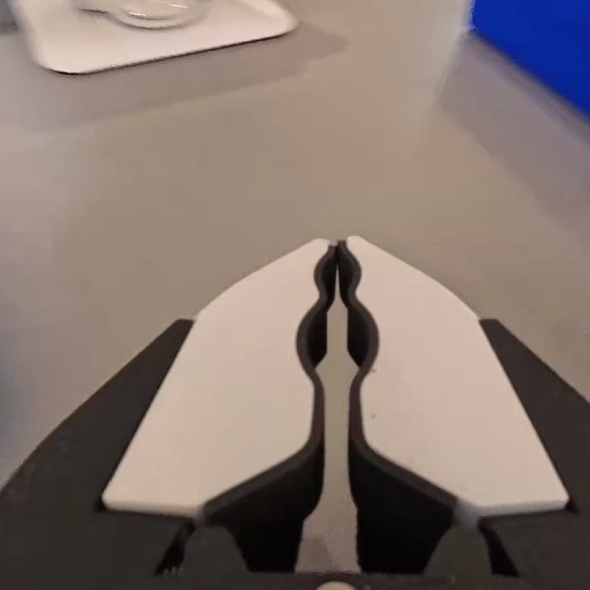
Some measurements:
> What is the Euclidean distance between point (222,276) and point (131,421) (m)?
About 0.210 m.
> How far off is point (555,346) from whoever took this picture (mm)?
About 254 mm.
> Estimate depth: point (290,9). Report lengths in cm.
About 49.1 cm.
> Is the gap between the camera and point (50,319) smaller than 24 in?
Yes.
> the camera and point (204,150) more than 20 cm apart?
Yes.
